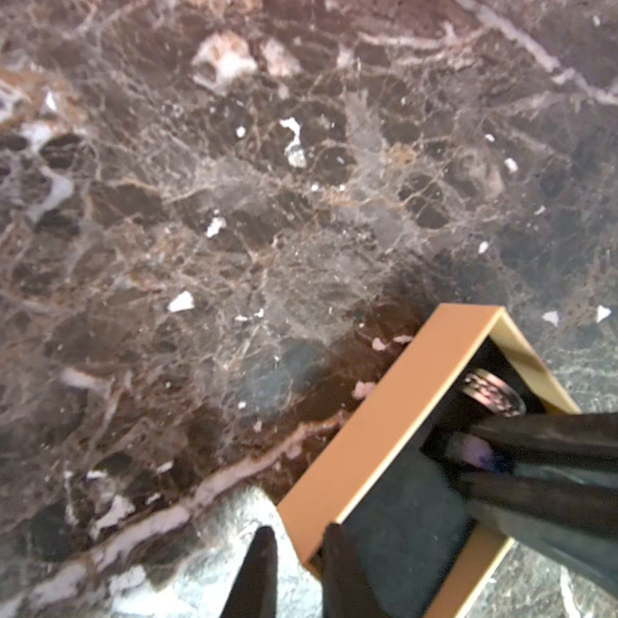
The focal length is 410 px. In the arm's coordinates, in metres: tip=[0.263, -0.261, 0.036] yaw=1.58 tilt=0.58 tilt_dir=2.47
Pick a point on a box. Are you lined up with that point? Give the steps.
Box: pixel (462, 330)
Where the gripper would land: (289, 538)
Offset right in the picture ≈ 0.048 m
Offset up in the picture ≈ 0.046 m
Picture right, in the arm's axes = (cos(yaw), sin(yaw)) = (cos(1.58), sin(1.58)) = (-0.009, 1.000)
Picture up, in the arm's axes = (-sin(yaw), cos(yaw)) = (-1.000, -0.009)
Move = offset right × picture right + offset up × picture up = 0.048 × (-0.009, 1.000) + 0.046 × (-1.000, -0.009) = (-0.046, 0.048) m
New position = tip + move = (0.263, -0.261) + (-0.046, 0.048) = (0.217, -0.213) m
Length of the move = √((-0.046)² + 0.048²) = 0.066 m
Lined up (within 0.02 m)? 0.066 ≥ 0.02, so no
